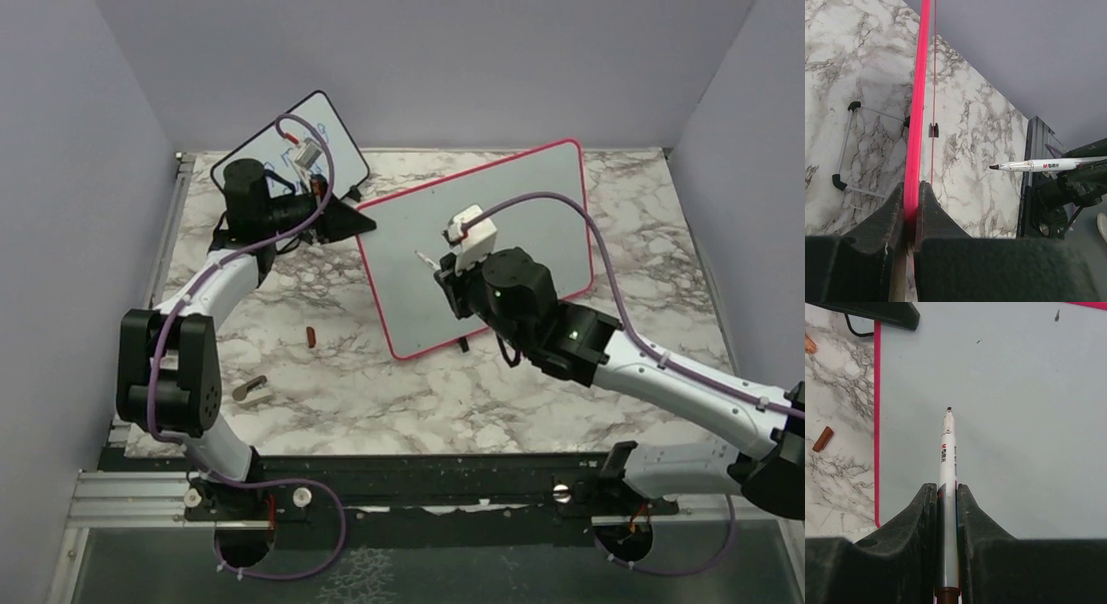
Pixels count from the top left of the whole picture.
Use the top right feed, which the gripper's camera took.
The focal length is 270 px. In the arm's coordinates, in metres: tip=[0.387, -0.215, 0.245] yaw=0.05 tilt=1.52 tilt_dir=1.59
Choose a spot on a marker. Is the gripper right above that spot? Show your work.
Marker: pixel (1055, 165)
Spot straight below the gripper: (810, 273)
Offset right in the image ≈ 0.119 m
Offset up in the image ≈ 0.048 m
Image right, in the arm's axes = (cos(yaw), sin(yaw)) = (cos(0.05), sin(0.05)) = (0.999, 0.050)
Image up, in the arm's axes = (-sin(yaw), cos(yaw)) = (-0.050, 0.999)
Move = offset right × image right + offset up × image up = 0.119 × (0.999, 0.050) + 0.048 × (-0.050, 0.999) = (0.116, 0.054) m
Goal = tip + move = (0.387, -0.215) + (0.116, 0.054) = (0.503, -0.161) m
Length of the move = √(0.116² + 0.054²) = 0.128 m
Lined up (within 0.02 m)? 0.128 ≥ 0.02, so no
